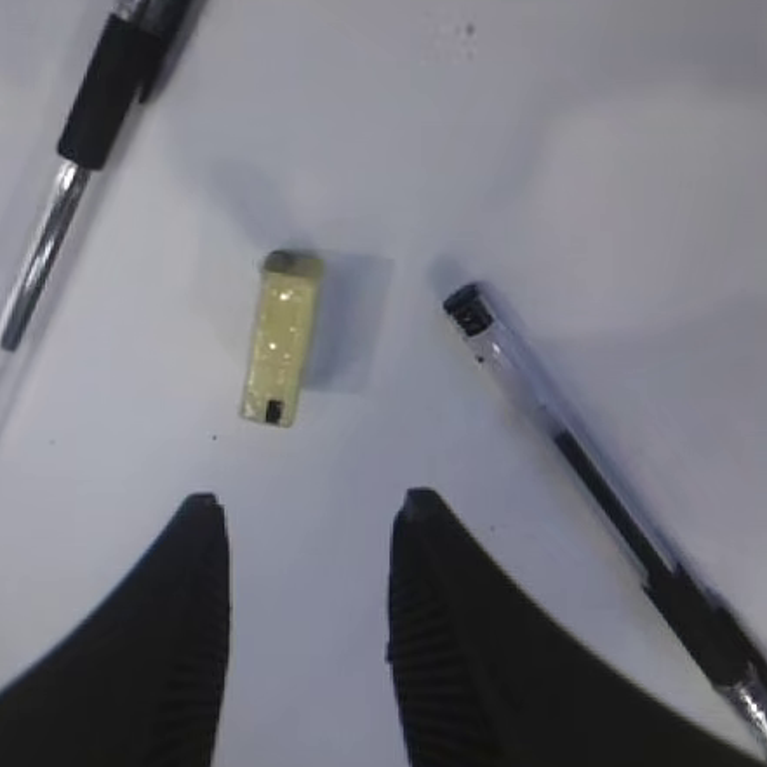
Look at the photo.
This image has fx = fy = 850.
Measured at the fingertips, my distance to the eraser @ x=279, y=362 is 0.05 m.
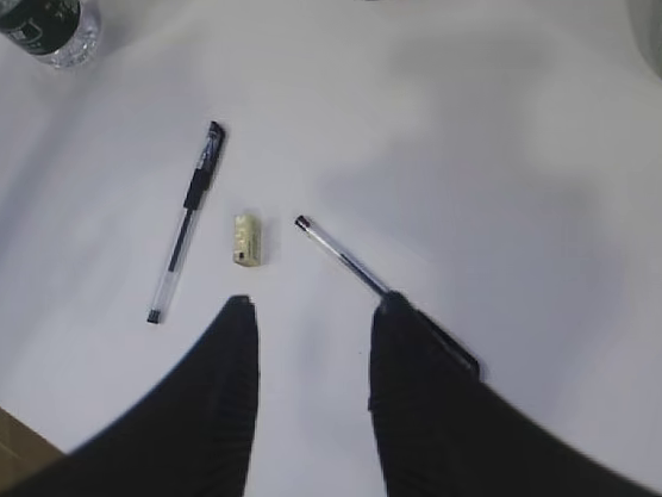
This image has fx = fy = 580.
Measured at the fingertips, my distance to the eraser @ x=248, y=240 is 0.27 m.
